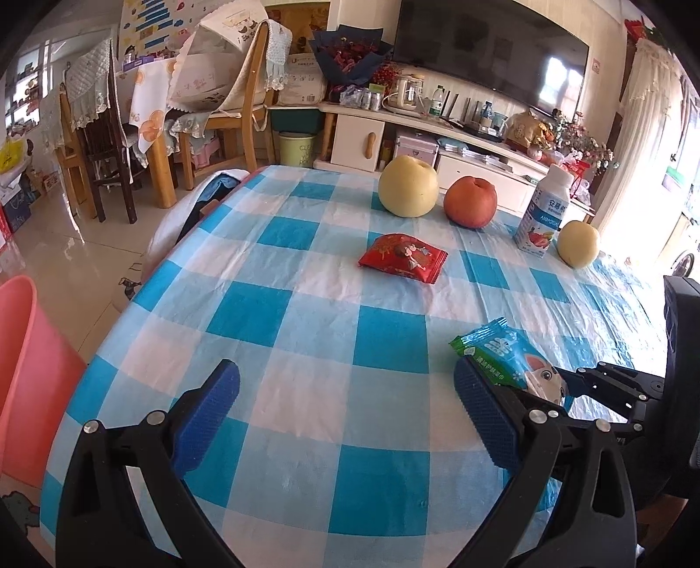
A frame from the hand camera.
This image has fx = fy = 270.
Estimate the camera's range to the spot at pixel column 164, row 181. Approx. 104.0 centimeters
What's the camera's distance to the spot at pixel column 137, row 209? Approx. 111.0 centimeters
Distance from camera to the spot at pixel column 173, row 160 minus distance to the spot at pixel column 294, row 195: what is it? Approx. 81.5 centimeters
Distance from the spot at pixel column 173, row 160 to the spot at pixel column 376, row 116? Approx. 113.4 centimeters
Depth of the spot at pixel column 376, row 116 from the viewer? Approx. 113.2 centimeters
